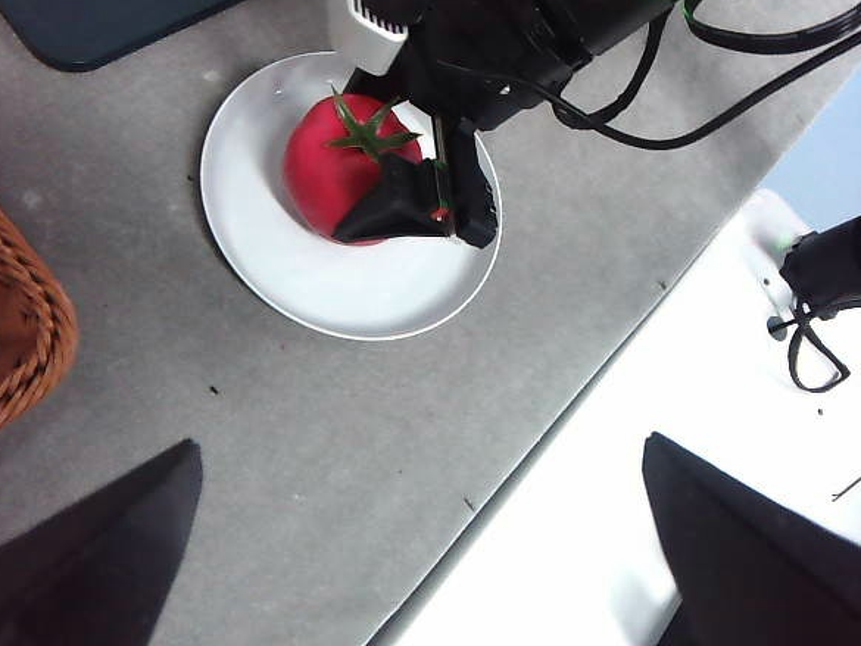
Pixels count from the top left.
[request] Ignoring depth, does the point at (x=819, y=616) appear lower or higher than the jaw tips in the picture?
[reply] Lower.
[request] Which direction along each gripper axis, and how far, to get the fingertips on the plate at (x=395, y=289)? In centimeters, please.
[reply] Left 1.9 centimeters / down 6.9 centimeters / forward 27.9 centimeters.
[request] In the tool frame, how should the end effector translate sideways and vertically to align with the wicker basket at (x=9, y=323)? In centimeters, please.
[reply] Left 18.4 centimeters / down 4.5 centimeters.
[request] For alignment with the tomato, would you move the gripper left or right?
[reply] Left.
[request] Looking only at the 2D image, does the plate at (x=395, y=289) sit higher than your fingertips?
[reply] Yes.
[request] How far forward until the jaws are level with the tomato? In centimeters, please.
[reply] Roughly 25.1 centimeters.
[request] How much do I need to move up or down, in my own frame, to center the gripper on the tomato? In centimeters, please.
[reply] Up 1.0 centimeters.
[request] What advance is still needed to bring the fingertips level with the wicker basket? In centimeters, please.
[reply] Roughly 16.9 centimeters.
